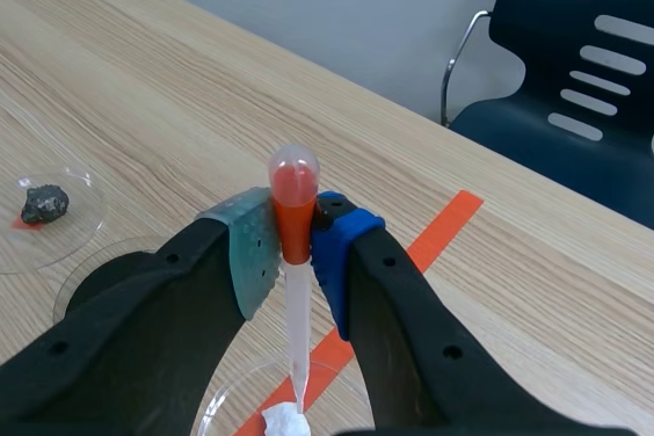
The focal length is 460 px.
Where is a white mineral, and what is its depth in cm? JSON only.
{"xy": [288, 429], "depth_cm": 21.9}
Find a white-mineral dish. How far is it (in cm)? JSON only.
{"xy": [209, 431], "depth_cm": 22.8}
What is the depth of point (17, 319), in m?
0.26
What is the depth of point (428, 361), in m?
0.06
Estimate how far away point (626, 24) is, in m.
0.77
